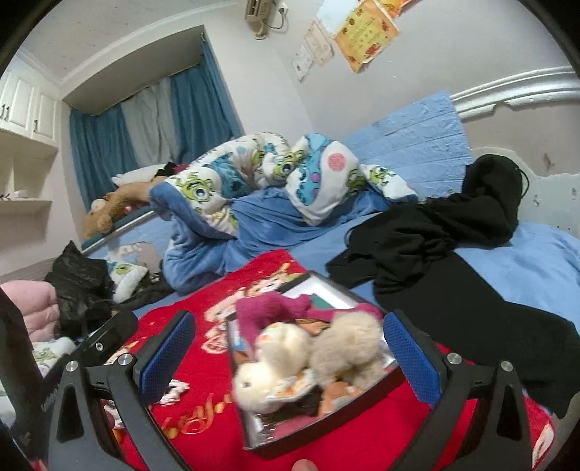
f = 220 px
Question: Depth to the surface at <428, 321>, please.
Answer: About 24.3 centimetres.

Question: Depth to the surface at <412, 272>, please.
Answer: About 33.3 centimetres.

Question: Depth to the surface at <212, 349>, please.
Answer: About 39.4 centimetres.

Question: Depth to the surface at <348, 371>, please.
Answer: About 18.8 centimetres.

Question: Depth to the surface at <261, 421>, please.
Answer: About 19.6 centimetres.

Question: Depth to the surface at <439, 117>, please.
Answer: About 53.9 centimetres.

